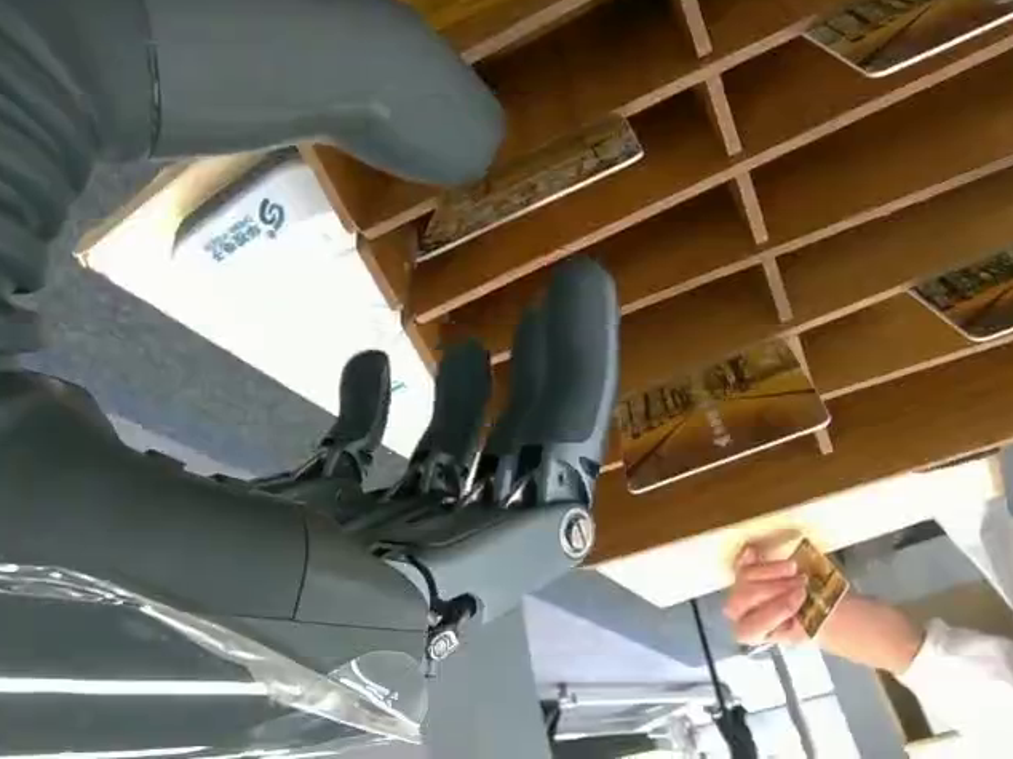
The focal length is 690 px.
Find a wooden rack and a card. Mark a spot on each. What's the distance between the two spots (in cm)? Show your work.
Wooden rack: at (823, 182), depth ~ 18.1 cm
Card: at (734, 408), depth ~ 17.8 cm
Gap in the image plane ~ 6.4 cm
Depth gap = 18.1 - 17.8 = 0.3 cm
Total distance = sqrt(gap in the image plane**2 + depth gap**2) = sqrt(6.4**2 + 0.3**2) = 6.4 cm
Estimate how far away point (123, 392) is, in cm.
135.3
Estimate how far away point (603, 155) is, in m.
0.144
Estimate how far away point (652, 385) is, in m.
0.197
